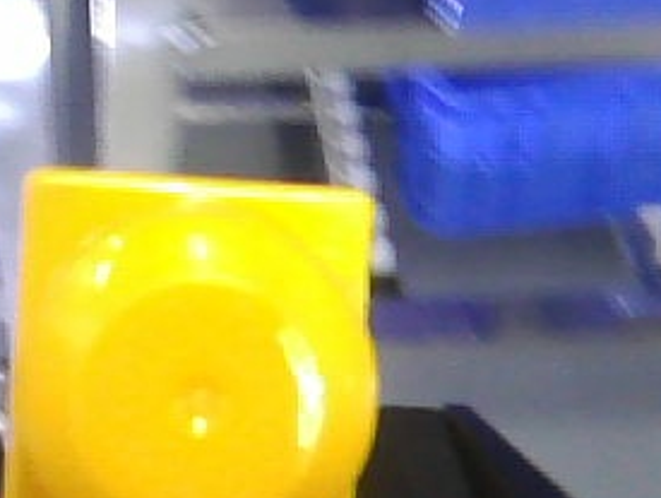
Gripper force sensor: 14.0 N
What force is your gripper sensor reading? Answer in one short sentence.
My gripper force sensor reads 14.0 N.

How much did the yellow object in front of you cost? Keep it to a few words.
Can't tell from the photo.

Let me know whether the yellow brick located at (x=191, y=282) is farther from the camera than 0.04 m.
yes

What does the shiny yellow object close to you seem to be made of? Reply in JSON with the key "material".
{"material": "plastic"}

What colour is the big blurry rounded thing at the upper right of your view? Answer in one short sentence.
It is bright blue.

